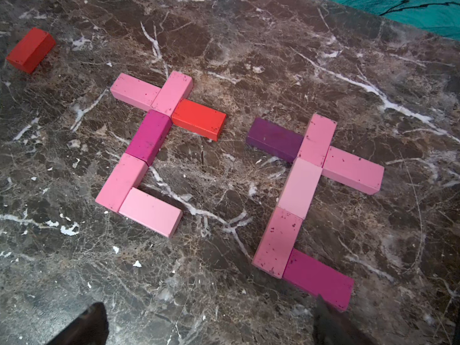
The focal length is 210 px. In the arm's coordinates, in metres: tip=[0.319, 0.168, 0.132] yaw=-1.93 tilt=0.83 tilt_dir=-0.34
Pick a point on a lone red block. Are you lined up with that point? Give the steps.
Lone red block: pixel (31, 48)
Where the gripper would land if lowered vertically: (211, 294)
Offset right in the image ≈ -0.252 m
Offset up in the image ≈ 0.290 m
Image right, in the arm's axes = (cos(yaw), sin(yaw)) = (cos(-1.93), sin(-1.93)) = (-0.352, -0.936)
Image up, in the arm's axes = (-sin(yaw), cos(yaw)) = (0.936, -0.352)
Move = offset right × image right + offset up × image up = -0.252 × (-0.352, -0.936) + 0.290 × (0.936, -0.352) = (0.360, 0.134) m
Goal = tip + move = (0.319, 0.168) + (0.360, 0.134) = (0.679, 0.302) m
Length of the move = √(0.360² + 0.134²) = 0.384 m
Lined up (within 0.02 m)? 0.384 ≥ 0.02, so no
